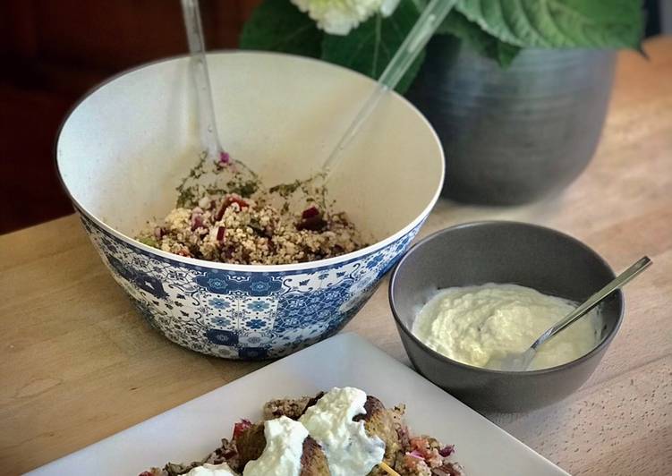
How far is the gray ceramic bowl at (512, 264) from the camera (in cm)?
83.3
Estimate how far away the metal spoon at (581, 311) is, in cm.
76.1
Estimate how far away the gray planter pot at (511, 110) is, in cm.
99.4
